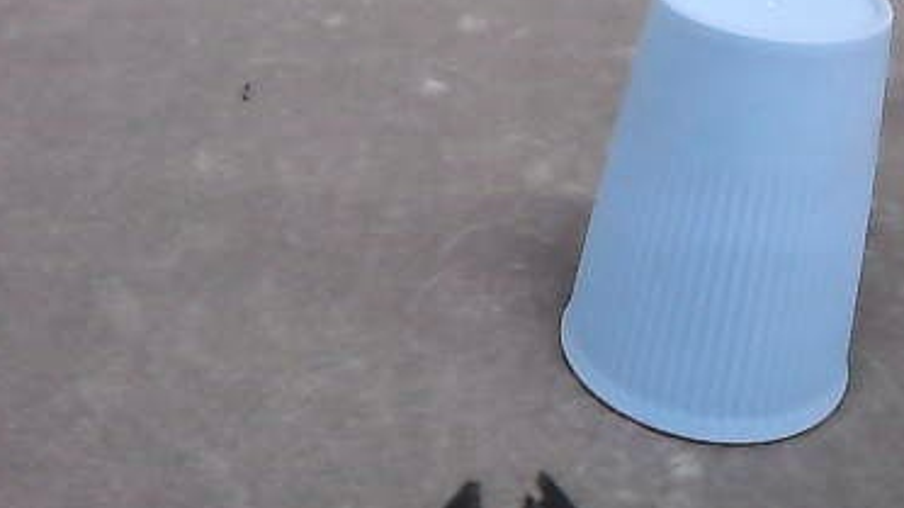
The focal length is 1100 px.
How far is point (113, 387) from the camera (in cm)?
30.0
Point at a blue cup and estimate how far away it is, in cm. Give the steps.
Position in the image: (710, 307)
Edges: (600, 181), (865, 216)
Size in the image = √((865 - 600)² + (216 - 181)²) = 267 px
Real size ≈ 6.8 cm
Depth = focal length × real size / size in the image = 1100 × 6.8 / 267 = 28.0 cm
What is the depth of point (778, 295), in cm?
27.8
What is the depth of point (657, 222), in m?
0.278
